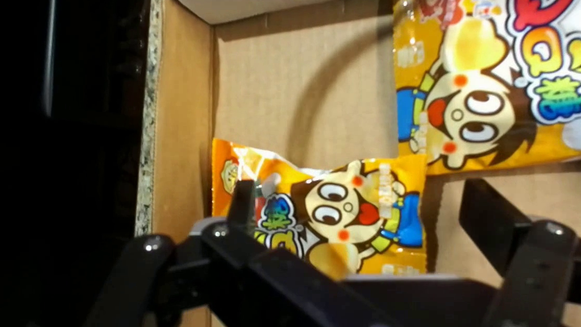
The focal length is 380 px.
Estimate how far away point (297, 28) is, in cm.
20.7
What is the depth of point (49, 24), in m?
0.880
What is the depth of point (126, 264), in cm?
9.9
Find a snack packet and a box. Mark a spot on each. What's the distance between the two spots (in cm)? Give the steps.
Snack packet: pixel (339, 215), depth ~ 18.9 cm
Box: pixel (276, 79), depth ~ 21.0 cm
Gap in the image plane ~ 7.8 cm
Depth gap = 21.0 - 18.9 = 2.1 cm
Total distance = sqrt(gap in the image plane**2 + depth gap**2) = sqrt(7.8**2 + 2.1**2) = 8.1 cm
